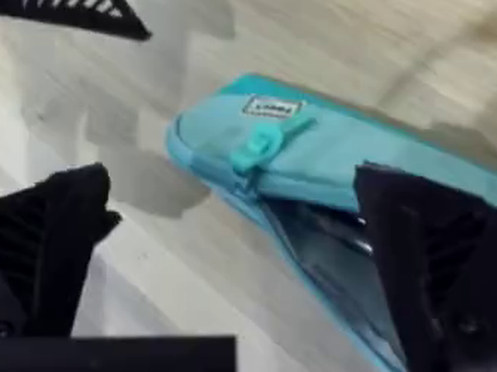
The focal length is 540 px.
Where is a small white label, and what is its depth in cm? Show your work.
Position in the image: (266, 107)
Endpoints: (246, 104), (299, 110)
Size in pixels = √((299 − 246)² + (110 − 104)²) = 53 px
Actual size ≈ 3.2 cm
Distance from the camera = focal length × actual size ÷ size in pixels = 540 × 3.2 ÷ 53 = 32.6 cm
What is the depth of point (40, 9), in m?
0.257
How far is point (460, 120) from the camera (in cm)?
30.6
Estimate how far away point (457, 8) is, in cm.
30.2
